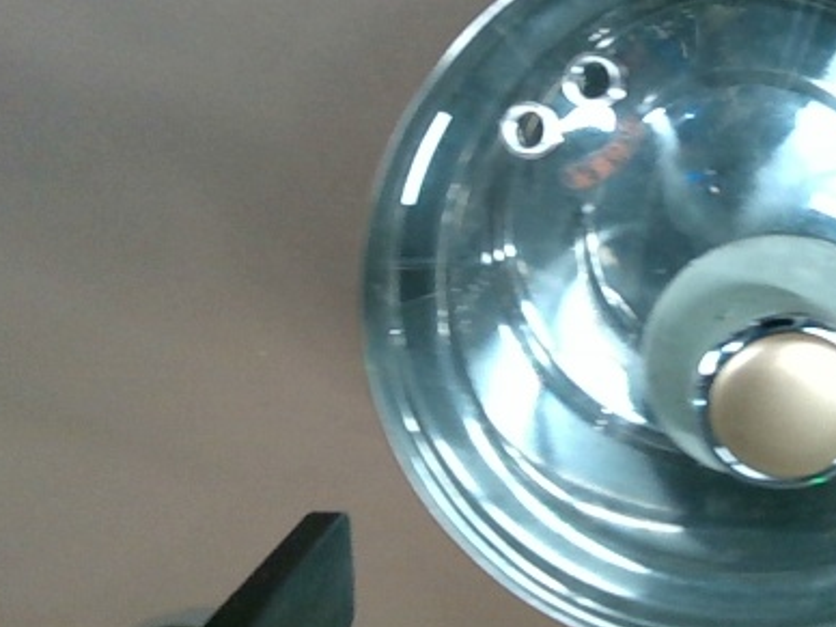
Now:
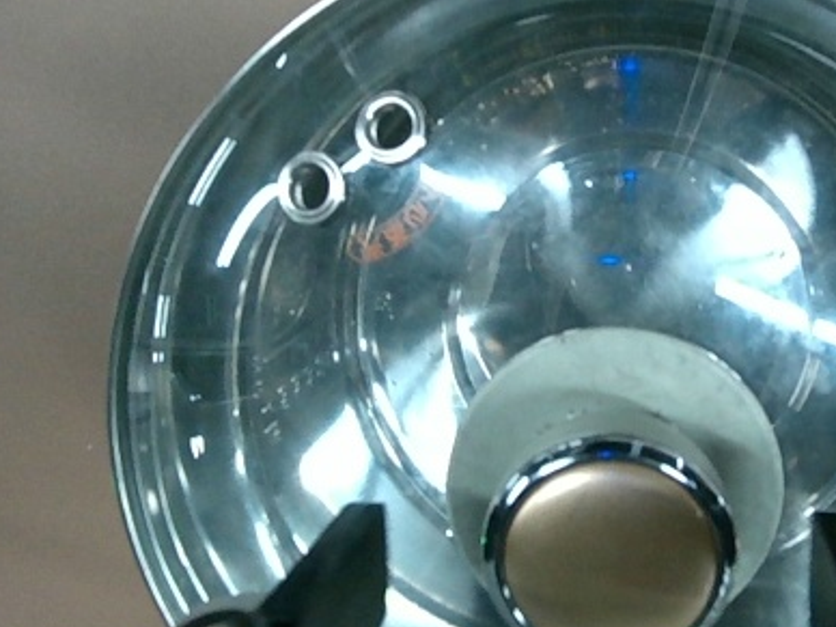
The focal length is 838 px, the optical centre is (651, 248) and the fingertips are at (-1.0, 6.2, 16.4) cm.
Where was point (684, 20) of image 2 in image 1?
out of view
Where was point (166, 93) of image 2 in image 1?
[319, 44]
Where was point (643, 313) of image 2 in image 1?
[754, 225]
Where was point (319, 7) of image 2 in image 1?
out of view
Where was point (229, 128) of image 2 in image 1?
[455, 81]
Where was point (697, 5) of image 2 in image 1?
out of view
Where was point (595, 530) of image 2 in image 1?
[778, 384]
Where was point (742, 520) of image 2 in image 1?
out of view
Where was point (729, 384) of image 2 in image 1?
out of view
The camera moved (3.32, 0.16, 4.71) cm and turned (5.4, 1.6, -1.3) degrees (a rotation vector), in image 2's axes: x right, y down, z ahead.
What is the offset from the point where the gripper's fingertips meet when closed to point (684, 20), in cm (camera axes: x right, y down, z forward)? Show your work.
Same point in image 1: out of view, so can't triangulate
Depth ≈ 19.3 cm
Right of the camera = (x − centre x) × depth / focal length = (684 − 651) × 19.3 / 838 = 0.8 cm
Down from the camera = (y − centre y) × depth / focal length = (20 − 248) × 19.3 / 838 = -5.3 cm
From the fingertips = (right, down, depth) − fingertips = (0.8, -5.3, 19.3) − (-1.0, 6.2, 16.4) = (1.8, -11.5, 2.9) cm
Between the fingers? no
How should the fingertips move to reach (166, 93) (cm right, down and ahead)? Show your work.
Same point in image 1: (319, 44)
Lens distortion: small
Without the rotation = (319, 44) rotated by (-5.4, -1.6, 1.3) degrees = (302, 117)
Shift in x = 302 − 166 = 136 px
Pixels from centre = 302 − 651 = -349 px
Depth = (focal length × move right − pixels from centre × move ahead) / shift = (838 × 3.32 − (-349) × 4.71) / 136 = (2782.16 − (-1643.79)) / 136 = 4425.95 / 136 = 32.5 cm
Right of the camera ≈ -19.0 cm
Down from the camera ≈ -6.1 cm
From the fingertips = (right, down, depth) − fingertips = (-19.0, -6.1, 32.5) − (-1.0, 6.2, 16.4) = (-18.0, -12.3, 16.1) cm
Between the fingers? no
